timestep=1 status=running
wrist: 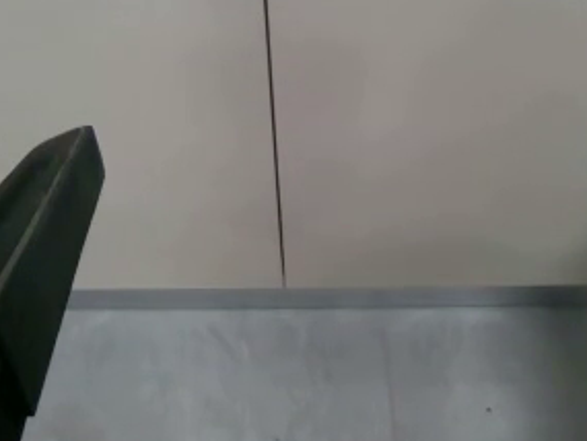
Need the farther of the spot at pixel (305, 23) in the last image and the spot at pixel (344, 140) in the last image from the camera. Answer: The spot at pixel (344, 140) in the last image lies farther out.
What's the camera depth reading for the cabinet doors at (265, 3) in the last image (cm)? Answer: Roughly 53.9 centimeters.
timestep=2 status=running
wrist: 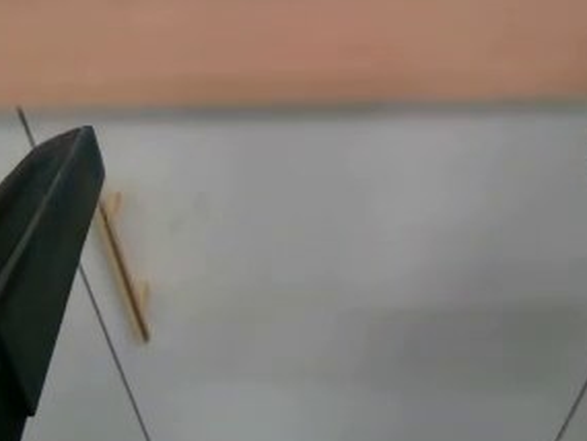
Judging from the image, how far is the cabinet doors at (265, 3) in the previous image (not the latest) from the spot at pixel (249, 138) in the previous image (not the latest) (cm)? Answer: Approximately 14.9 centimeters.
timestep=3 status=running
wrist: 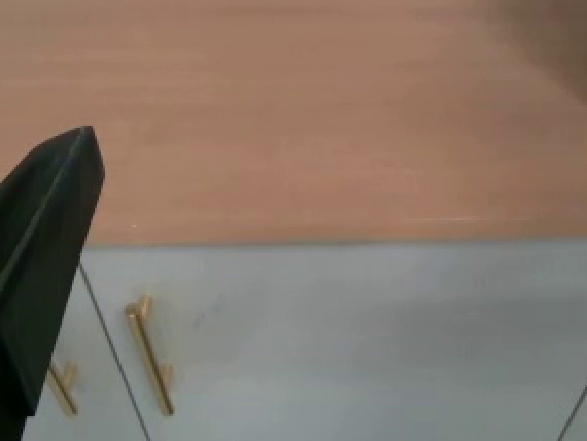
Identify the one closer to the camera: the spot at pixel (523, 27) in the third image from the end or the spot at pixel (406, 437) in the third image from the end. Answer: Looks like the spot at pixel (523, 27) in the third image from the end.
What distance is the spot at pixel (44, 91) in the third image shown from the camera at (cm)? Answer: Roughly 53.4 centimeters.
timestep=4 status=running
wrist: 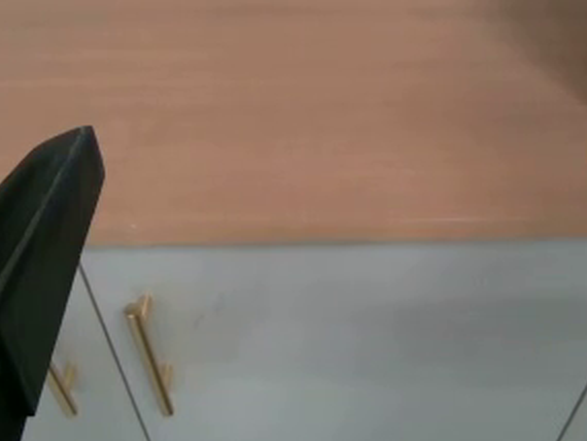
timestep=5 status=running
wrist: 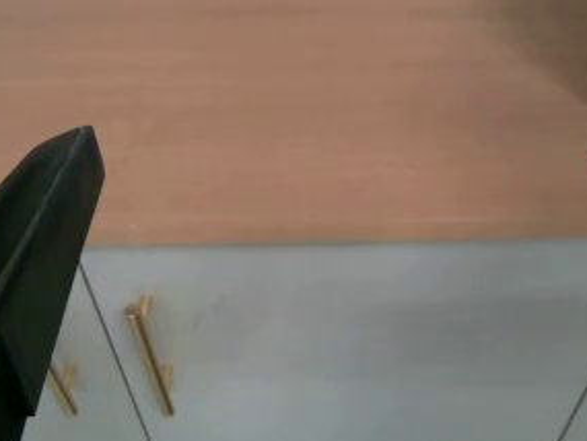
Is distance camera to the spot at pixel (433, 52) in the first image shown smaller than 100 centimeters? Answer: Yes
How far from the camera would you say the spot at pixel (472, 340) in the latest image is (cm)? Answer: About 56.4 centimeters from the camera.
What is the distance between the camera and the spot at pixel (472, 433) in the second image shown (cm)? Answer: I'd say 72.1 centimeters.
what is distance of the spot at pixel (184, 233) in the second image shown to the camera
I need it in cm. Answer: Somewhere near 45.3 centimeters.
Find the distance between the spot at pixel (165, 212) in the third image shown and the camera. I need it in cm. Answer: Looks like 44.0 centimeters.
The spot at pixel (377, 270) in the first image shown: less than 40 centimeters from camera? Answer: No
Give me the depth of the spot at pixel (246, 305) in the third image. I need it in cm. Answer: Approximately 51.5 centimeters.
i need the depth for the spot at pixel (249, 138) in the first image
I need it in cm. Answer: That's 64.9 centimeters.
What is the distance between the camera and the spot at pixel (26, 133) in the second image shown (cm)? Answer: Around 37.8 centimeters.
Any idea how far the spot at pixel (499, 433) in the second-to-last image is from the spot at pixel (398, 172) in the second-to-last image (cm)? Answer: Looks like 39.3 centimeters.
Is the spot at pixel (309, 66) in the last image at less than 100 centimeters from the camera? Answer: Yes
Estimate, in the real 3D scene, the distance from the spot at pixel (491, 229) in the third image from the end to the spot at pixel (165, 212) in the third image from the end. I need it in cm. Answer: Somewhere around 21.2 centimeters.
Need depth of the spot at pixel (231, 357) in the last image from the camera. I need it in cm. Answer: It's about 57.9 centimeters away.
